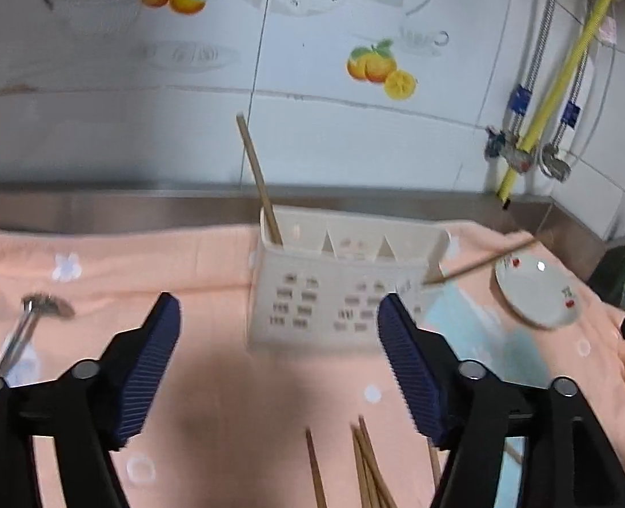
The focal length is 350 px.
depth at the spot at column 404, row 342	10.0 centimetres
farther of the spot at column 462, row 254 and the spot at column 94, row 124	the spot at column 462, row 254
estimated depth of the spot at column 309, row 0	28.6 centimetres
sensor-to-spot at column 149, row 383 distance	8.4 centimetres
